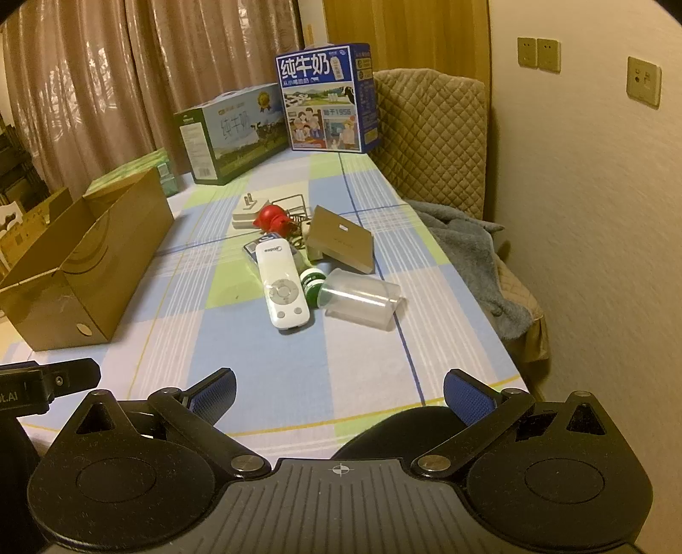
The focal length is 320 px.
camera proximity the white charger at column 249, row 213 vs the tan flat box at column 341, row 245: tan flat box
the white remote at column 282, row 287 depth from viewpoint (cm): 34.4
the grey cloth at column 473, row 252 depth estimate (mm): 784
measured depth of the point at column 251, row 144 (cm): 72.8
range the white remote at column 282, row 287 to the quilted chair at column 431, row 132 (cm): 72.2
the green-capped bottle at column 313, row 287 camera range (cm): 33.8
